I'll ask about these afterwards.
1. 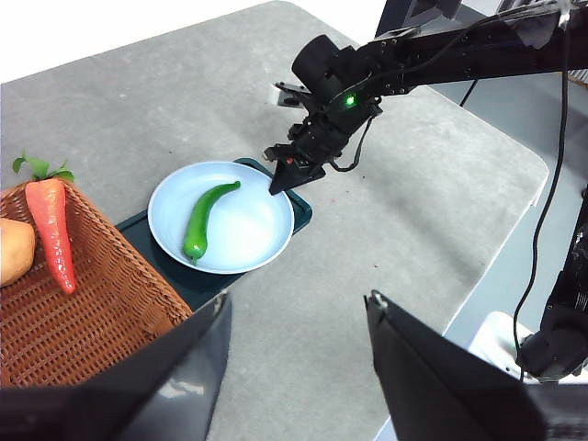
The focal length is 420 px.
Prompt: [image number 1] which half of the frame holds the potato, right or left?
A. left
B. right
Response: A

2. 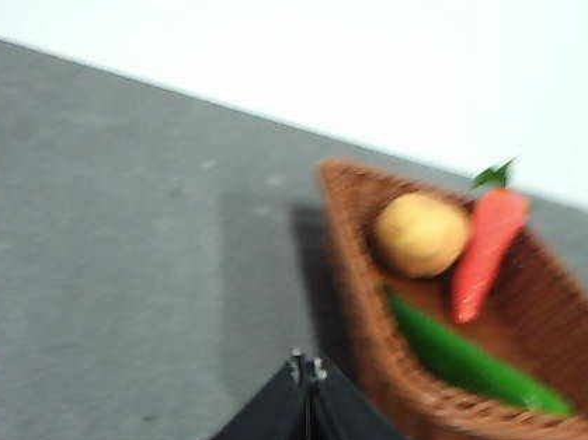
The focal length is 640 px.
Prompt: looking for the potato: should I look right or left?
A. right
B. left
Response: A

